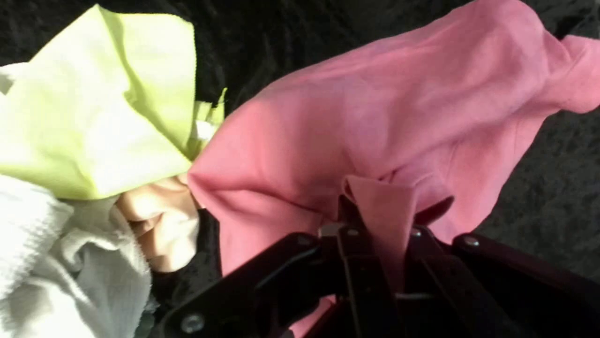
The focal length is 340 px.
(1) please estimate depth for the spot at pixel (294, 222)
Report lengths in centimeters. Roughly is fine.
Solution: 16
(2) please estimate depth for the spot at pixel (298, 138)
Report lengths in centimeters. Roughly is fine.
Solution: 17
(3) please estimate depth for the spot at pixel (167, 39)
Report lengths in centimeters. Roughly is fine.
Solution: 32
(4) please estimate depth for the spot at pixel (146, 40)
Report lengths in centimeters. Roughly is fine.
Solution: 32
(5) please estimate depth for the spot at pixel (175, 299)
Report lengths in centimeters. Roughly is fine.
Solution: 39
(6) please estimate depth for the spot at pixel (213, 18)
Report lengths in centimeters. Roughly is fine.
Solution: 32
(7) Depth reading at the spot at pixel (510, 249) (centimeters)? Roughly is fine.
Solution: 12
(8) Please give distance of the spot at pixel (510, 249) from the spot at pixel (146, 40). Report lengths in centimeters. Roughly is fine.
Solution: 33
